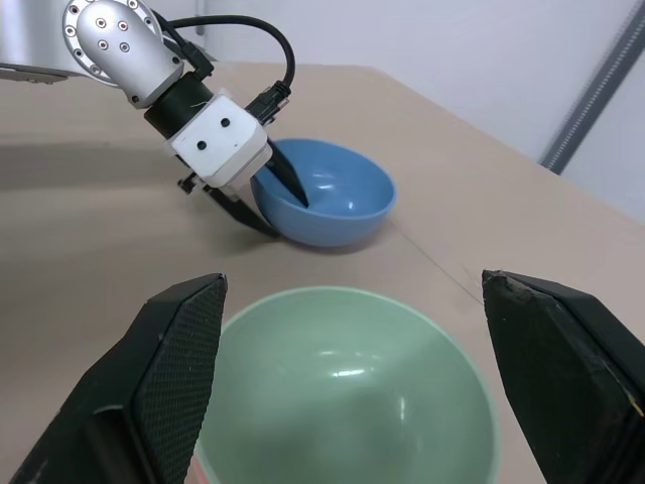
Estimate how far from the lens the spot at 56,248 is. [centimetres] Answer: 30.0 centimetres
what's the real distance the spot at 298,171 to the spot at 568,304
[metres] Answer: 0.337 metres
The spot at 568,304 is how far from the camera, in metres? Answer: 0.072 metres
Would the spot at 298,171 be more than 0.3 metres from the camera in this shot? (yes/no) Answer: yes
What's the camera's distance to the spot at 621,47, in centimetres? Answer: 76.3 centimetres
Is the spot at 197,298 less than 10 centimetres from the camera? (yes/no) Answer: yes
